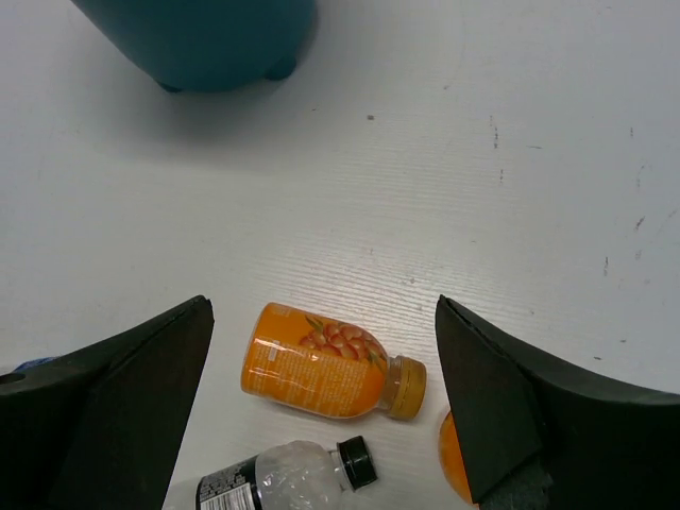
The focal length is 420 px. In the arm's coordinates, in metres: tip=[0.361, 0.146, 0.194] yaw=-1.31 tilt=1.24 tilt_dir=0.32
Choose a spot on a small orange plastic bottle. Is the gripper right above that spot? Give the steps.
Small orange plastic bottle: at (322, 366)
Where the gripper would land: (364, 353)
Offset right in the image ≈ -0.025 m
Offset up in the image ≈ -0.008 m
Image right, in the arm's axes = (cos(yaw), sin(yaw)) = (cos(-1.31), sin(-1.31)) = (0.258, -0.966)
Image up, in the arm's axes = (-sin(yaw), cos(yaw)) = (0.966, 0.258)
Move = offset right · image right + offset up · image up = -0.025 · (0.258, -0.966) + (-0.008) · (0.966, 0.258) = (-0.014, 0.022) m
New position = tip + move = (0.361, 0.146) + (-0.014, 0.022) = (0.347, 0.168) m
Distance to move = √((-0.014)² + 0.022²) = 0.026 m
Lined up (within 0.02 m)? 0.026 ≥ 0.02, so no
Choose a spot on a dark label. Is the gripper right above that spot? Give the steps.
Dark label: at (227, 489)
Where the gripper would land: (364, 353)
Offset right in the image ≈ -0.088 m
Offset up in the image ≈ -0.081 m
Image right, in the arm's axes = (cos(yaw), sin(yaw)) = (cos(-1.31), sin(-1.31)) = (0.258, -0.966)
Image up, in the arm's axes = (-sin(yaw), cos(yaw)) = (0.966, 0.258)
Move = offset right · image right + offset up · image up = -0.088 · (0.258, -0.966) + (-0.081) · (0.966, 0.258) = (-0.101, 0.064) m
New position = tip + move = (0.361, 0.146) + (-0.101, 0.064) = (0.260, 0.210) m
Distance to move = √((-0.101)² + 0.064²) = 0.120 m
Lined up (within 0.02 m)? 0.120 ≥ 0.02, so no
